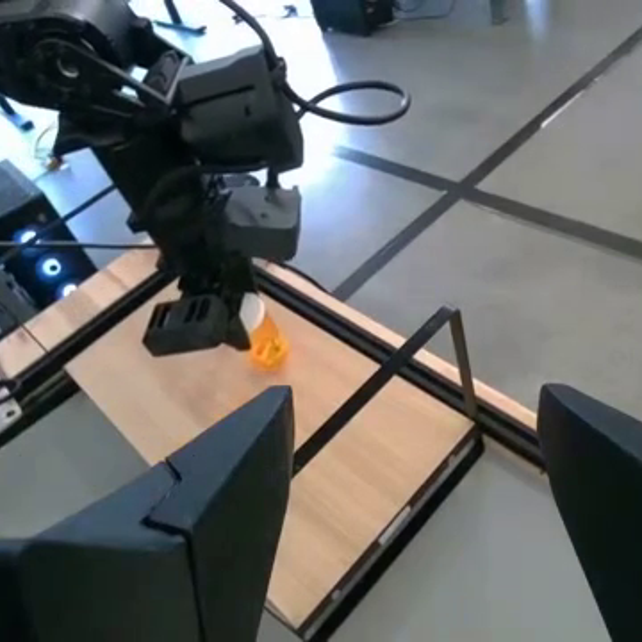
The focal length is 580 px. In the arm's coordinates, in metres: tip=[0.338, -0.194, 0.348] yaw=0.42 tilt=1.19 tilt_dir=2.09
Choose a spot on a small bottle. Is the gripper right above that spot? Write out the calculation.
Small bottle: pixel (268, 350)
Where the gripper would land: below the image
Offset right in the image ~ -0.178 m
Offset up in the image ~ 0.302 m
Image right, in the arm's axes = (cos(yaw), sin(yaw)) = (cos(0.42), sin(0.42)) = (0.913, 0.408)
Image up, in the arm's axes = (-sin(yaw), cos(yaw)) = (-0.408, 0.913)
Move = offset right * image right + offset up * image up = -0.178 * (0.913, 0.408) + 0.302 * (-0.408, 0.913) = (-0.286, 0.203) m
Goal = tip + move = (0.338, -0.194) + (-0.286, 0.203) = (0.052, 0.009) m
Length of the move = sqrt((-0.286)**2 + 0.203**2) = 0.351 m
Lined up (within 0.02 m)? 0.351 >= 0.02, so no
